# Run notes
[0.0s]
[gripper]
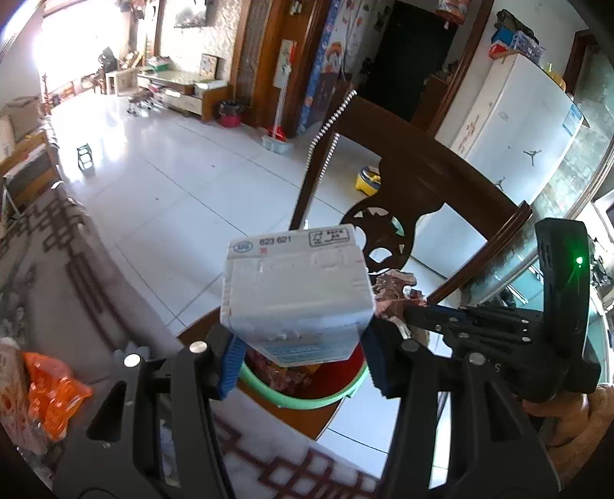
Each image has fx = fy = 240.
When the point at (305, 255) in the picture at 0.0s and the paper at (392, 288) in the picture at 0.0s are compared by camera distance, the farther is the paper at (392, 288) in the picture at 0.0s.
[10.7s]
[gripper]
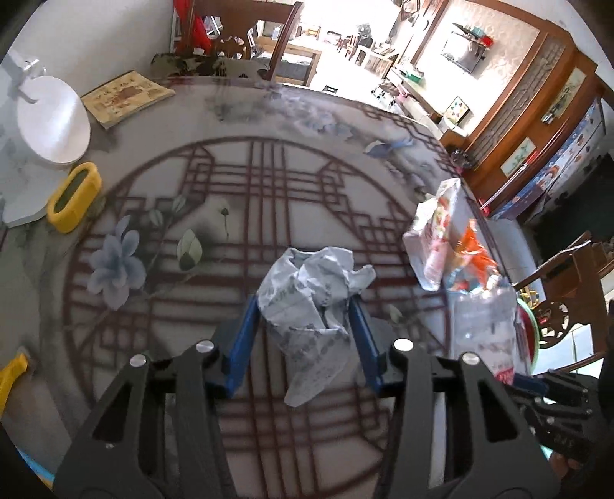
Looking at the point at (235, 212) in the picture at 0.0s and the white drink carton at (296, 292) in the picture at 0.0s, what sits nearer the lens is the white drink carton at (296, 292) in the picture at 0.0s.
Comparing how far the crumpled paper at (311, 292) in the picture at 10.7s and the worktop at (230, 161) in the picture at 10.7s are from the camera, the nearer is the crumpled paper.
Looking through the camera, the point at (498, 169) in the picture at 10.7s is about 67.4 in away.
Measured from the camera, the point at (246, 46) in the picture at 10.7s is 24.0 in away.
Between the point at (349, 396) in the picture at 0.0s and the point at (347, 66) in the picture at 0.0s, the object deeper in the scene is the point at (347, 66) in the picture at 0.0s.
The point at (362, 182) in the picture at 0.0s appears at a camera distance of 68.4 in.
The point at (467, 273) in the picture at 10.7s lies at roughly 9.3 in from the camera.
